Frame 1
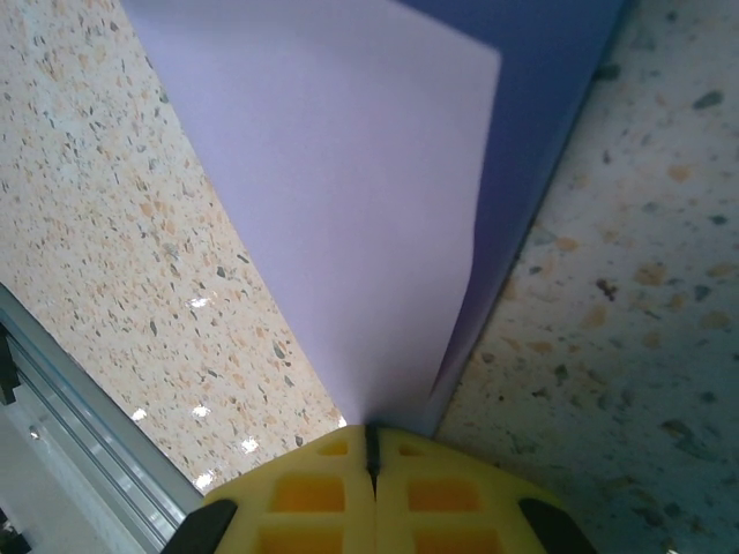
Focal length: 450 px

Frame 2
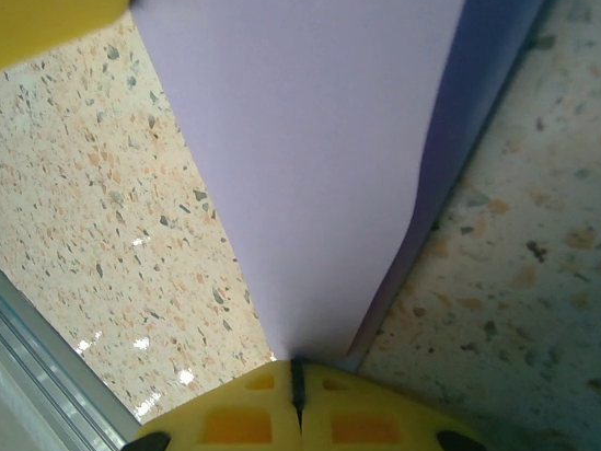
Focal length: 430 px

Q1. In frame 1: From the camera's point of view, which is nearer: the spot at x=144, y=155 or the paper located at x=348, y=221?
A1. the paper located at x=348, y=221

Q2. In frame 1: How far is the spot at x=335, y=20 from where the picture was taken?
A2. about 64 millimetres

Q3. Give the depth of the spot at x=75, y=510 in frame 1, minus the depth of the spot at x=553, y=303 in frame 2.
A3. 253 millimetres

